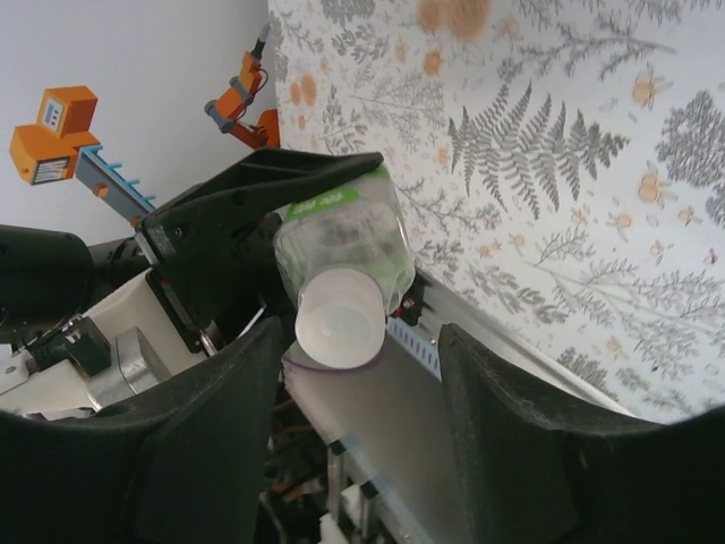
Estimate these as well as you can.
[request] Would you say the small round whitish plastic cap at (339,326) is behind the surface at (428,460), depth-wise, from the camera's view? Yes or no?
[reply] no
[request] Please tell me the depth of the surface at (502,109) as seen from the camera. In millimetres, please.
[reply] I'd estimate 346 millimetres.
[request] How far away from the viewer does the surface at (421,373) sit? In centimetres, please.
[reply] Roughly 56.4 centimetres.
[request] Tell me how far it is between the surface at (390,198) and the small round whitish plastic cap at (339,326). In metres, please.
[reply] Roughly 0.086 metres in a straight line.
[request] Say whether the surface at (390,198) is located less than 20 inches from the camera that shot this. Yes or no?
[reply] yes
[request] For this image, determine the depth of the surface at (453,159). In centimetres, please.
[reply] Somewhere near 40.7 centimetres.
